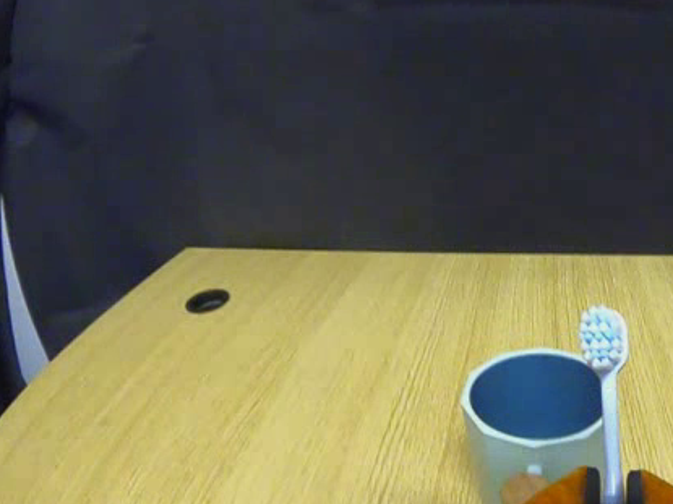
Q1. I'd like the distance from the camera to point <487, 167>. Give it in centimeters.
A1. 55.2 cm

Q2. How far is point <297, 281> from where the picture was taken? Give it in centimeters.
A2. 66.3 cm

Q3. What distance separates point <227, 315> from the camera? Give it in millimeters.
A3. 616 mm

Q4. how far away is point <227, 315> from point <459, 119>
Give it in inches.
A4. 14.4 in

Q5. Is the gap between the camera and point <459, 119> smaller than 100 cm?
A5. yes

